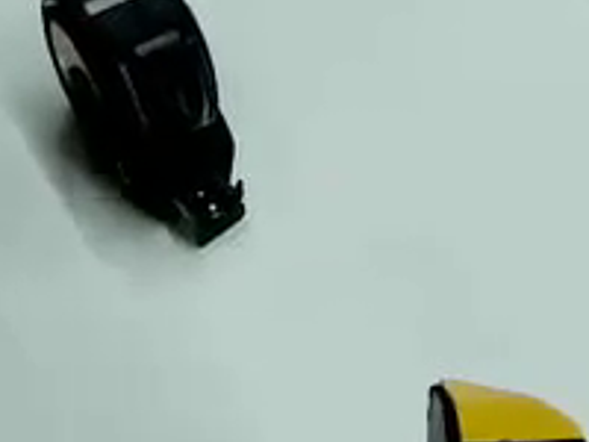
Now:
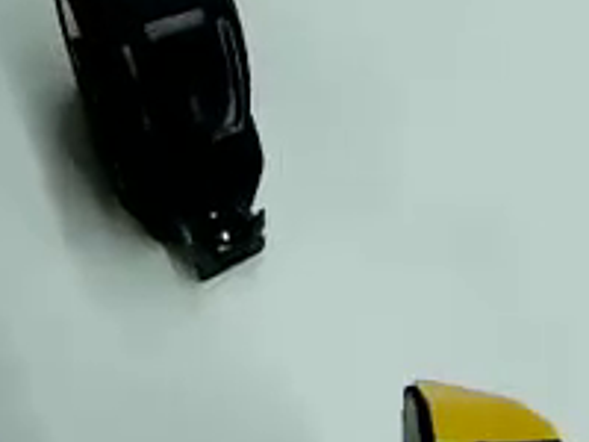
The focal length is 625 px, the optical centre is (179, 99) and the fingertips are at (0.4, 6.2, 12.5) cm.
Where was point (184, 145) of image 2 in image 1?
[172, 136]
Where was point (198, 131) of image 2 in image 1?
[185, 122]
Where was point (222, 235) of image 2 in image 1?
[211, 207]
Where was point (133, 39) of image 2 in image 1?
[127, 59]
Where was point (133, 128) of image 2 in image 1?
[133, 128]
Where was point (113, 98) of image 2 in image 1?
[113, 107]
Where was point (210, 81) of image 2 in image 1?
[190, 83]
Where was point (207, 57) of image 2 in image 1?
[185, 66]
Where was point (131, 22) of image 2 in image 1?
[122, 47]
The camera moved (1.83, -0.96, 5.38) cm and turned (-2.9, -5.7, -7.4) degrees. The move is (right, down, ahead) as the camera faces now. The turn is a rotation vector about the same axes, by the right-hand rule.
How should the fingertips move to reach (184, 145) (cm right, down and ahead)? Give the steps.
Same point in image 1: (172, 136)
Lens distortion: small
Corrected for the turn = (172, 136) rotated by (2.9, 5.7, 7.4) degrees = (231, 107)
Shift in x = 231 - 184 = 47 px
Pixels from centre = 231 - 179 = 52 px
Depth = (focal length * move right - pixels from centre * move ahead) / shift = (625 * 1.83 - 52 * 5.38) / 47 = (1143.75 - 279.76) / 47 = 863.99 / 47 = 18.4 cm
Right of the camera = (x - centre x) * depth / focal length = (184 - 179) * 18.4 / 625 = 0.1 cm
Down from the camera = (y - centre y) * depth / focal length = (145 - 99) * 18.4 / 625 = 1.4 cm
From the fingertips = (right, down, depth) - fingertips = (0.1, 1.4, 18.4) - (0.4, 6.2, 12.5) = (-0.3, -4.8, 5.9) cm
Between the fingers? no
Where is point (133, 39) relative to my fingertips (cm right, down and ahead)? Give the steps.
Same point in image 1: (127, 59)
Lens distortion: small
Corrected for the turn = (127, 59) rotated by (2.9, 5.7, 7.4) degrees = (197, 25)
Shift in x = 197 - 133 = 64 px
Pixels from centre = 197 - 179 = 18 px
Depth = (focal length * move right - pixels from centre * move ahead) / shift = (625 * 1.83 - 18 * 5.38) / 64 = (1143.75 - 96.84) / 64 = 1046.91 / 64 = 16.4 cm
Right of the camera = (x - centre x) * depth / focal length = (133 - 179) * 16.4 / 625 = -1.2 cm
Down from the camera = (y - centre y) * depth / focal length = (39 - 99) * 16.4 / 625 = -1.6 cm
From the fingertips = (right, down, depth) - fingertips = (-1.2, -1.6, 16.4) - (0.4, 6.2, 12.5) = (-1.6, -7.8, 3.9) cm
Between the fingers? no
